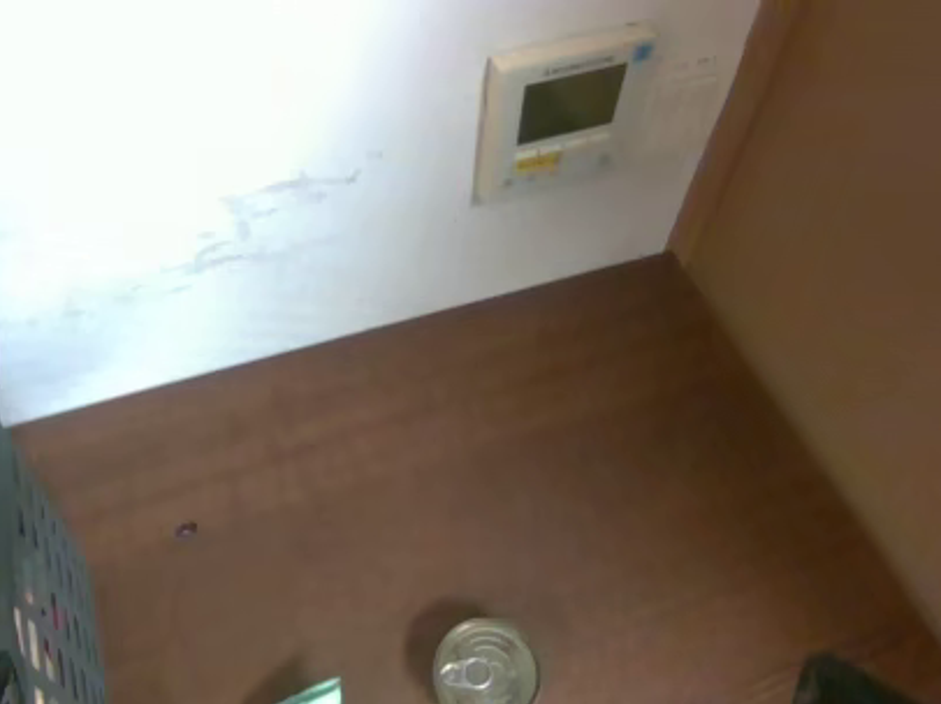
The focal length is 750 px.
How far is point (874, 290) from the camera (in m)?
0.545
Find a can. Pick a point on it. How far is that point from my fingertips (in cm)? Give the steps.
Where the fingertips would meet: pixel (411, 690), depth ≈ 9.5 cm
Can: pixel (483, 656), depth ≈ 52.9 cm
Ahead = object depth - fingertip depth = 52.9 - 9.5 = 43.4 cm
Right of the fingertips ≈ 5.0 cm
Down from the fingertips ≈ 13.6 cm
Total distance = √(ahead² + right² + down²) = √(43.4² + 5.0² + 13.6²) = 45.8 cm
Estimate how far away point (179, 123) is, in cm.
46.8
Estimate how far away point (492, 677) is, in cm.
52.2
